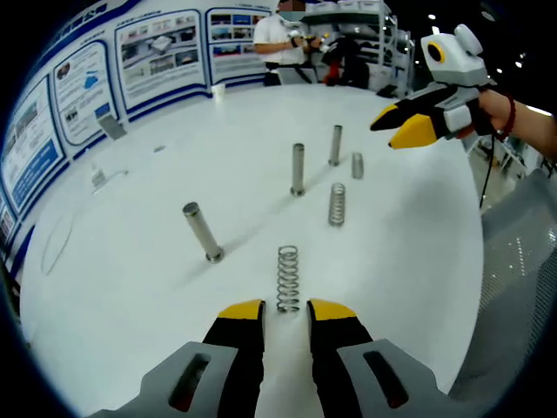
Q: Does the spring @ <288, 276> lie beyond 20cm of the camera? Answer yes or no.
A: no
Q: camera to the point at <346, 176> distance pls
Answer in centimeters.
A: 23.1
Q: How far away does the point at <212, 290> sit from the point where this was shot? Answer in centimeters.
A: 12.9
